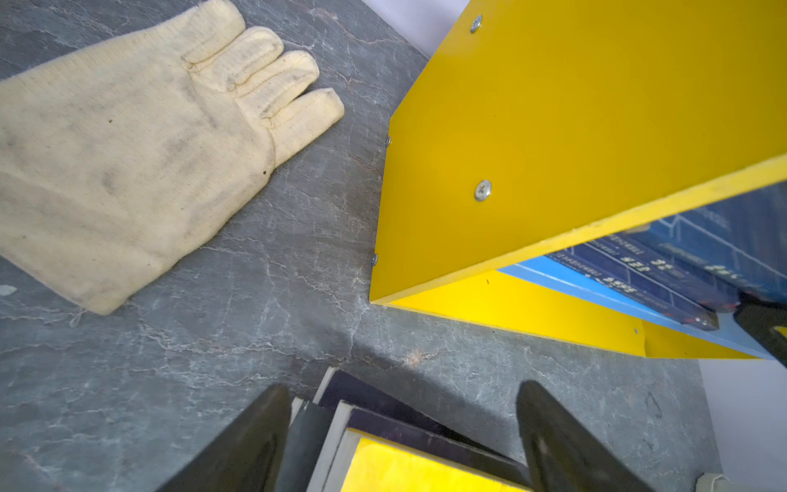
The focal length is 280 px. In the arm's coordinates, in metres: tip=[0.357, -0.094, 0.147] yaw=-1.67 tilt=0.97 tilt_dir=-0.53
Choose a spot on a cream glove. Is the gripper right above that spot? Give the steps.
Cream glove: at (148, 128)
Spot straight below the gripper: (300, 382)
Gap right in the image ≈ -0.123 m
Gap up in the image ≈ 0.154 m
Image right, in the arm's axes = (cos(yaw), sin(yaw)) = (cos(-1.67), sin(-1.67)) = (-0.099, -0.995)
Image up, in the arm's axes = (-sin(yaw), cos(yaw)) = (0.995, -0.099)
Move = gap right · image right + gap up · image up = -0.123 · (-0.099, -0.995) + 0.154 · (0.995, -0.099) = (0.165, 0.107) m
Target = tip + move = (0.357, -0.094) + (0.165, 0.107) = (0.522, 0.013) m
Distance to move = √(0.165² + 0.107²) = 0.197 m
Lined up (within 0.02 m)? 0.197 ≥ 0.02, so no
